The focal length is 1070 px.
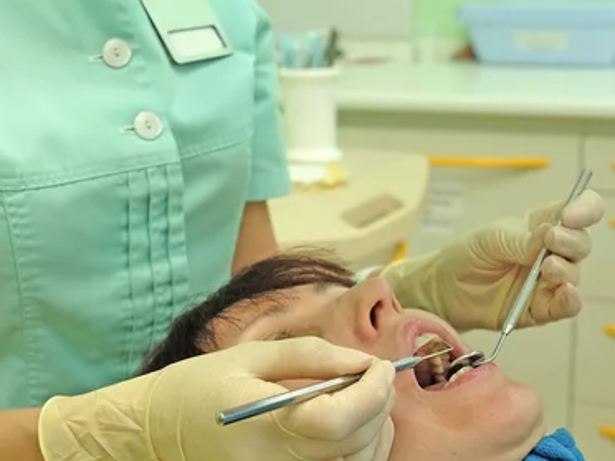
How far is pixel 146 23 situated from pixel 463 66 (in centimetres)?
174

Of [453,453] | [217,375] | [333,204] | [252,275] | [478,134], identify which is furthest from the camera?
[478,134]

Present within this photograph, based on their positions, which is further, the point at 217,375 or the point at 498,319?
the point at 498,319

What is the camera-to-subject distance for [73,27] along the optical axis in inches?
38.4

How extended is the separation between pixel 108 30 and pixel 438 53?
1940 millimetres

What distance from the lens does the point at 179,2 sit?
3.55ft

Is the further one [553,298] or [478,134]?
[478,134]

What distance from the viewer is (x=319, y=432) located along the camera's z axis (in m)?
0.74

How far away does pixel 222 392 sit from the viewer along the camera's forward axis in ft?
2.53

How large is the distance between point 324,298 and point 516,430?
237 mm

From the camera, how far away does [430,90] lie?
7.44ft

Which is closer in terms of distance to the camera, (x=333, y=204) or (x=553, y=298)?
(x=553, y=298)

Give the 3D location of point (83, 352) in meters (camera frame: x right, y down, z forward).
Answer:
(-0.21, 0.11, 0.99)

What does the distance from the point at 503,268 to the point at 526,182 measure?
1019 mm

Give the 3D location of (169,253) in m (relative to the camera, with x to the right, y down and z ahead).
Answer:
(-0.13, 0.02, 1.02)

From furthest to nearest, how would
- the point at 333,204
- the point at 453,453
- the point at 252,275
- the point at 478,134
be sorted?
the point at 478,134 → the point at 333,204 → the point at 252,275 → the point at 453,453

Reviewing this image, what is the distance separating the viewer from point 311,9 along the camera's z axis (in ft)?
9.42

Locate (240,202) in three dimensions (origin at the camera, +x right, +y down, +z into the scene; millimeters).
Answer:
(-71, -30, 1136)

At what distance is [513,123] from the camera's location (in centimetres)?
212

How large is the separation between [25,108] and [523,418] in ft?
1.70

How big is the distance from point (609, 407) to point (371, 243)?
969 mm

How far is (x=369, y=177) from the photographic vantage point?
173 centimetres

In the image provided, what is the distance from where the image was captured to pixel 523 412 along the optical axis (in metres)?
0.97
